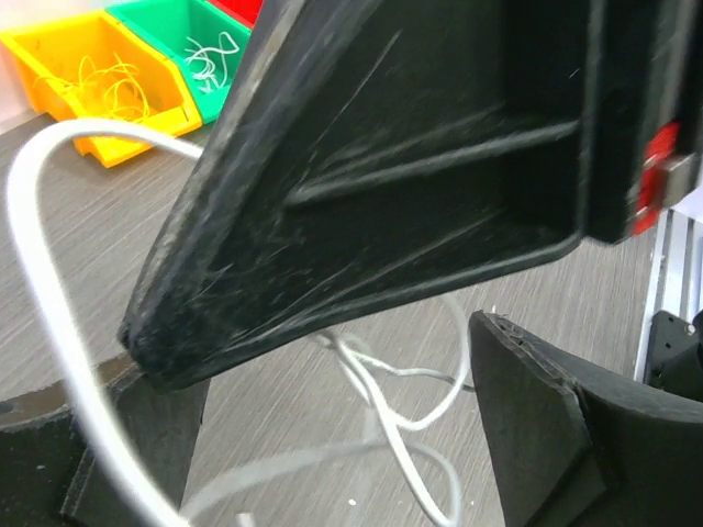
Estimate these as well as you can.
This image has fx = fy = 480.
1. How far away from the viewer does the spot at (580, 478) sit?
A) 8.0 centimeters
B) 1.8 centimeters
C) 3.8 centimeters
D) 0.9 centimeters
A)
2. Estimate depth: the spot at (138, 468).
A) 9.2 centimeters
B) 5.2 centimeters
A)
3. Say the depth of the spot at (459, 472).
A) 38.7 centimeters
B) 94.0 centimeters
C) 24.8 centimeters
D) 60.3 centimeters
A)
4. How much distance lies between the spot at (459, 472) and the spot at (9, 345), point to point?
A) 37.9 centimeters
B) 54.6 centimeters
A)
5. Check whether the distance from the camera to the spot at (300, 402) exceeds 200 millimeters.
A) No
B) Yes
B)
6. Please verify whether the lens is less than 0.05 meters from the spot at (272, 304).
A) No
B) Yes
A)
